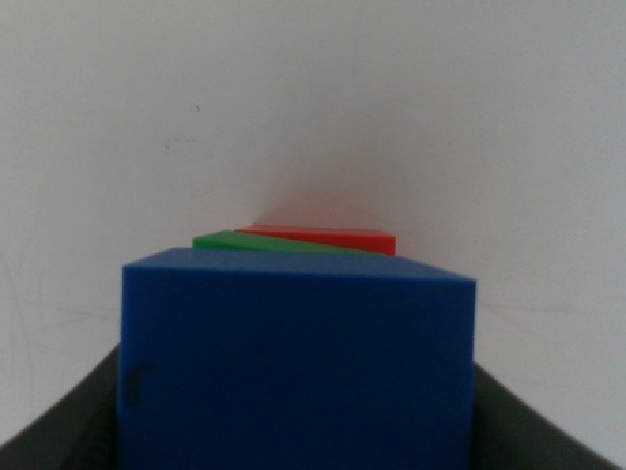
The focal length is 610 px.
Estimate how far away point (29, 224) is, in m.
0.244
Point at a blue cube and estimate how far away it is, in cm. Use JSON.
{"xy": [298, 354], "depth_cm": 9.5}
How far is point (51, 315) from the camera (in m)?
0.243
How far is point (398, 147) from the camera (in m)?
0.232
